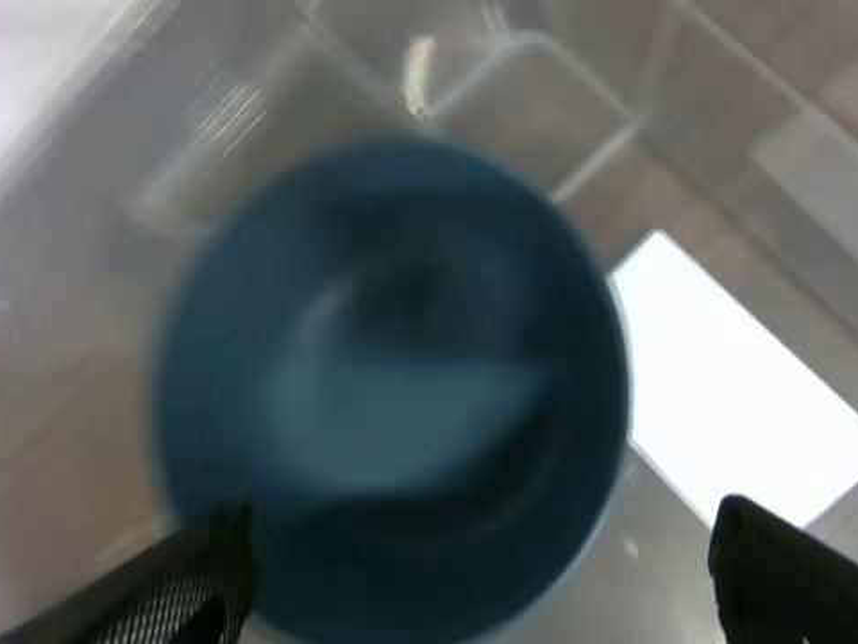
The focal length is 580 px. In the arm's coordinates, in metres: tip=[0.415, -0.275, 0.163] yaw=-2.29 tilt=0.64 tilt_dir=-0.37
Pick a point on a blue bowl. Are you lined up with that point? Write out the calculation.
Blue bowl: at (392, 394)
Where the gripper would land, going straight down: (545, 463)
Gap right in the picture ≈ -0.061 m
Gap up in the picture ≈ 0.024 m
Picture right, in the arm's axes = (cos(yaw), sin(yaw)) = (cos(-2.29), sin(-2.29)) = (-0.659, -0.752)
Picture up, in the arm's axes = (-sin(yaw), cos(yaw)) = (0.752, -0.659)
Move = gap right * picture right + gap up * picture up = -0.061 * (-0.659, -0.752) + 0.024 * (0.752, -0.659) = (0.058, 0.030) m
Target = tip + move = (0.415, -0.275) + (0.058, 0.030) = (0.473, -0.245) m
Distance to move = sqrt(0.058^2 + 0.030^2) = 0.065 m
Lined up (within 0.02 m)? 0.065 >= 0.02, so no
